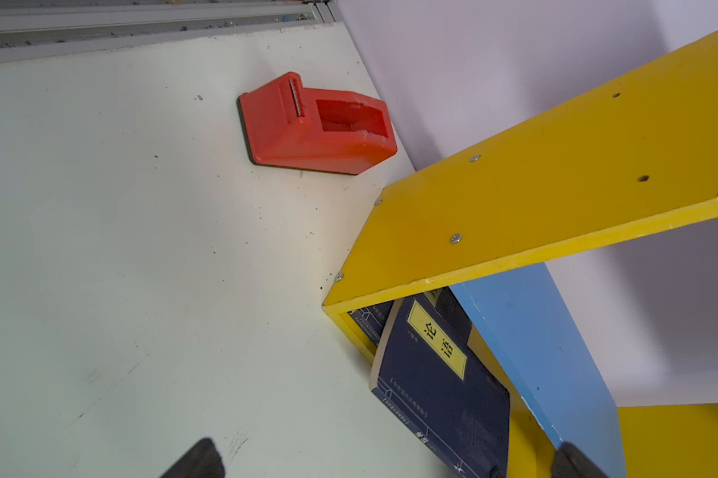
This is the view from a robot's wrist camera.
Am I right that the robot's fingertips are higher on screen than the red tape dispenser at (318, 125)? No.
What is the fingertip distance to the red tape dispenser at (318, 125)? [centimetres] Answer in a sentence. The red tape dispenser at (318, 125) lies roughly 30.5 cm from the fingertips.
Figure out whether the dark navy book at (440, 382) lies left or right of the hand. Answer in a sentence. Relative to the gripper, the dark navy book at (440, 382) is on the right.
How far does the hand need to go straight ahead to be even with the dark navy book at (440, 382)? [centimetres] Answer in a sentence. The along-axis distance from the fingertips to the dark navy book at (440, 382) works out to 21.3 cm.
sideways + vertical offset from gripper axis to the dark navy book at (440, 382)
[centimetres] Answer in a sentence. The in-plane displacement from the gripper axis to the dark navy book at (440, 382) amounts to 5.5 cm right and 19.8 cm down.
